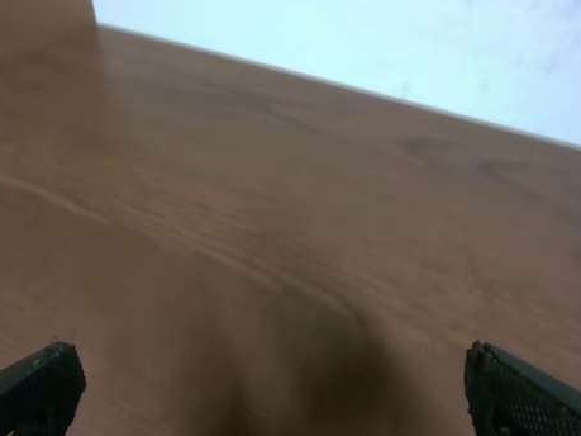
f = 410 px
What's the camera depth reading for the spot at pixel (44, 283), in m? ~0.304 m
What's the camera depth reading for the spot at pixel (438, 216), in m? ~0.408 m
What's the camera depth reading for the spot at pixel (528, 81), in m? ~0.494 m
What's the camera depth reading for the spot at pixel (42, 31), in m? ~0.571 m
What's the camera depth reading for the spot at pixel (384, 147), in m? ~0.483 m
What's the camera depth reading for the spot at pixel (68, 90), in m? ~0.504 m
